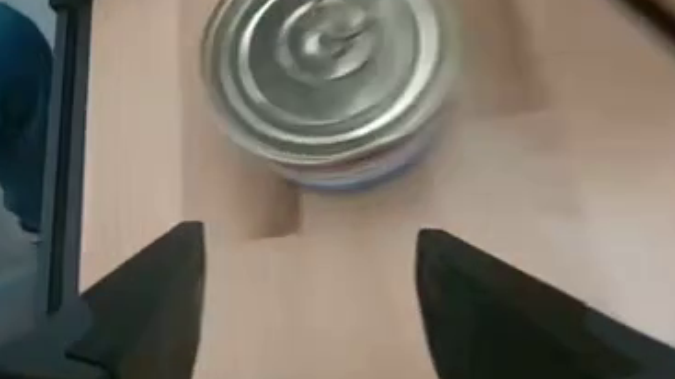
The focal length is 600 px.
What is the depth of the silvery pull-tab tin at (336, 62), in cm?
19.8
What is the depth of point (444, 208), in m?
0.20
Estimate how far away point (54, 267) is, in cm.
24.0
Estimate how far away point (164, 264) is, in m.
0.09
